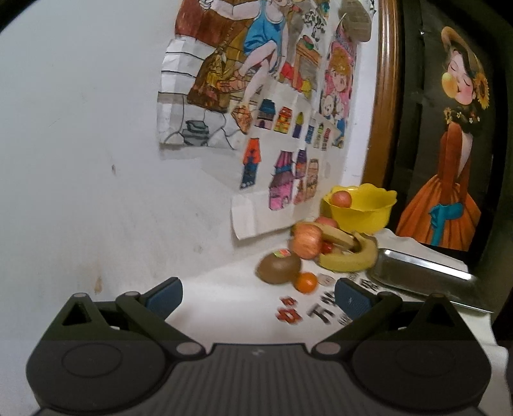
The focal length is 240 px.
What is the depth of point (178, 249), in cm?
29.4
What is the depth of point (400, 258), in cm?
50.4
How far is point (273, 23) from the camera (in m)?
0.28
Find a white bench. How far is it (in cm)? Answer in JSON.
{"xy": [224, 288], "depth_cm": 31.2}
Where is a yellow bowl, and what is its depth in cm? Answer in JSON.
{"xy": [362, 211], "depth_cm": 56.4}
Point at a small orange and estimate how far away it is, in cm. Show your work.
Location: (306, 282)
Endpoints: (301, 292), (312, 272)
Apparent size = sqrt((312 - 301)^2 + (292 - 272)^2) = 23 px
Real size ≈ 3.4 cm
Depth = focal length * real size / apparent size = 240 * 3.4 / 23 = 35.5 cm
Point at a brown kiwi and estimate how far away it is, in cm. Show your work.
Location: (278, 268)
Endpoints: (268, 284), (289, 250)
Apparent size = sqrt((289 - 268)^2 + (284 - 250)^2) = 40 px
Real size ≈ 5.7 cm
Depth = focal length * real size / apparent size = 240 * 5.7 / 40 = 34.2 cm
